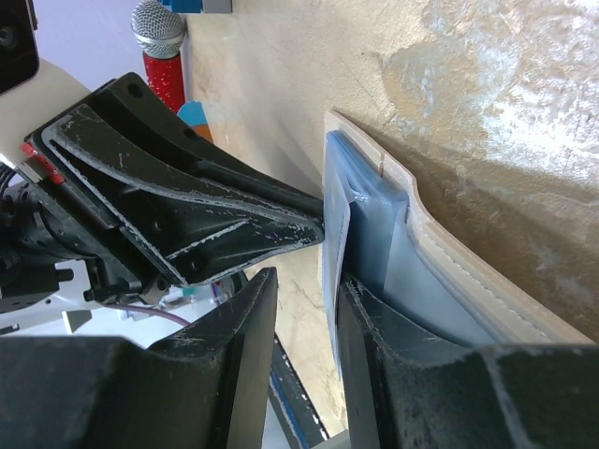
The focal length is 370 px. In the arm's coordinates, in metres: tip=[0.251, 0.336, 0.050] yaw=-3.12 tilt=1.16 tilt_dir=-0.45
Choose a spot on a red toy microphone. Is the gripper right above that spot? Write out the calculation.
Red toy microphone: pixel (159, 28)
Where the gripper would land: (377, 254)
Error right in the picture ≈ -0.312 m
Error up in the picture ≈ 0.106 m
Picture right, in the arm's axes = (cos(yaw), sin(yaw)) = (cos(-3.12), sin(-3.12)) = (-1.000, -0.022)
Picture up, in the arm's axes = (-sin(yaw), cos(yaw)) = (0.022, -1.000)
Move = error right × picture right + error up × picture up = -0.312 × (-1.000, -0.022) + 0.106 × (0.022, -1.000) = (0.314, -0.099) m
Target = tip + move = (0.251, 0.336) + (0.314, -0.099) = (0.565, 0.237) m
Length of the move = √(0.314² + (-0.099)²) = 0.329 m
Lined up (within 0.02 m)? 0.329 ≥ 0.02, so no
